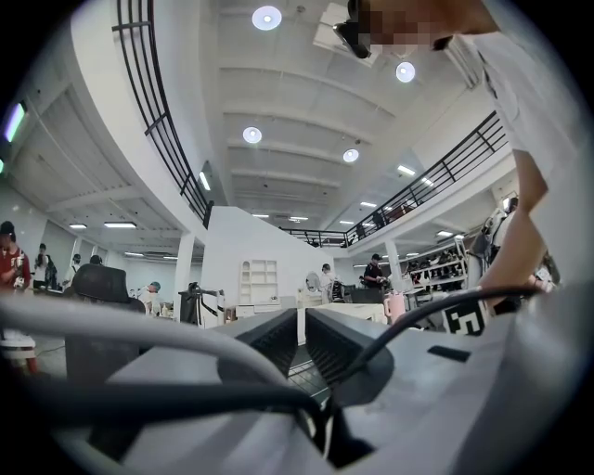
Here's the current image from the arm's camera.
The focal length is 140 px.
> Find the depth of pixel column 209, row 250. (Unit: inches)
roughly 142.6 inches
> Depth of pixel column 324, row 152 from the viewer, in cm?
roughly 520.4 centimetres
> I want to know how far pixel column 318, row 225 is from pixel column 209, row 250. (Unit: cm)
roughly 731.0 centimetres
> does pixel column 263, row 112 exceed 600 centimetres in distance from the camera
no
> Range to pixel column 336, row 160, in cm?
roughly 548.6 centimetres
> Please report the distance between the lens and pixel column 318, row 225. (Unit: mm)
roughly 9646 millimetres
